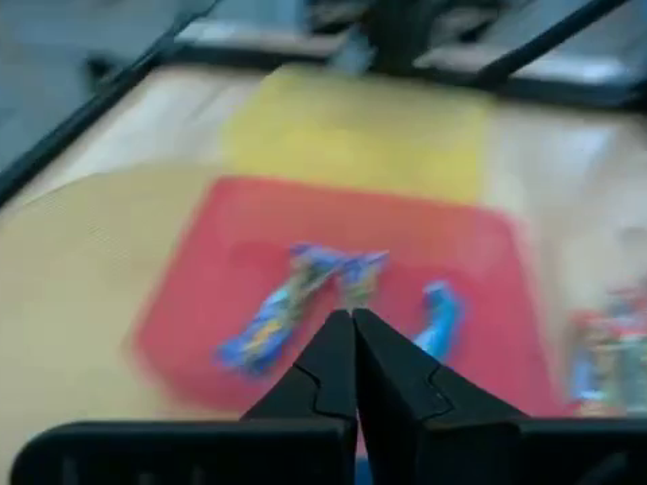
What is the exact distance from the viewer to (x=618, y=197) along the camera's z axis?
0.485 m

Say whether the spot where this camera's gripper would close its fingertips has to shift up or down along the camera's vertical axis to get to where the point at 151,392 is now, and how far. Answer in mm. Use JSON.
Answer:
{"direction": "down", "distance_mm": 86}

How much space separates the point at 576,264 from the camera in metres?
0.406

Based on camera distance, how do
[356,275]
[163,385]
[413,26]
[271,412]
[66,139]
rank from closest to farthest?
[271,412] → [163,385] → [356,275] → [413,26] → [66,139]

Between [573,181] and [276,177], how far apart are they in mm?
346

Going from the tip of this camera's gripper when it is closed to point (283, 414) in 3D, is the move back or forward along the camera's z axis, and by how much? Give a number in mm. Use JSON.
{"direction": "back", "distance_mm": 51}

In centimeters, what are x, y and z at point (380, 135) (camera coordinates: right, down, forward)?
(6.9, -13.0, 53.7)

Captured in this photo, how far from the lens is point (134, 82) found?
2.091 ft

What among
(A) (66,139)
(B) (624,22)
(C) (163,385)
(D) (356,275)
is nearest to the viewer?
(C) (163,385)

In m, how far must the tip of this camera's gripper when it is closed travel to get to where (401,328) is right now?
0.249

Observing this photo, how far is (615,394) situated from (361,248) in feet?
0.713

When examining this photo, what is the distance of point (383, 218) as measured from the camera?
0.379m

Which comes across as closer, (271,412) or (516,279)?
(271,412)

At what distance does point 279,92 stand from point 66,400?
1.281 feet

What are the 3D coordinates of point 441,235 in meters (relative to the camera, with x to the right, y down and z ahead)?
(0.101, -0.006, 0.378)

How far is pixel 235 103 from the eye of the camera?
0.611m

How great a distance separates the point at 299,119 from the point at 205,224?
0.796 feet

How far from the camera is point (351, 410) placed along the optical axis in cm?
6.3

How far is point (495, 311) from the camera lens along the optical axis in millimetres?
345

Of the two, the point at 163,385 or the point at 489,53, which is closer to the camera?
the point at 163,385

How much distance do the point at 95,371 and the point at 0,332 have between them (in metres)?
0.092

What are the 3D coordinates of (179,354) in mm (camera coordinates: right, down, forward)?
(-108, 84, 321)

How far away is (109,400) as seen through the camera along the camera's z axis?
11.65 inches

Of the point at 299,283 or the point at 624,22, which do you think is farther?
the point at 624,22

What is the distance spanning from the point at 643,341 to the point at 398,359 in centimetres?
36.1

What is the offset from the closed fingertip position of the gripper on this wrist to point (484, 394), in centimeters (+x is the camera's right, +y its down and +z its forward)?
(1.8, 0.2, -4.4)

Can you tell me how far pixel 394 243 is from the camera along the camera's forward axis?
392 mm
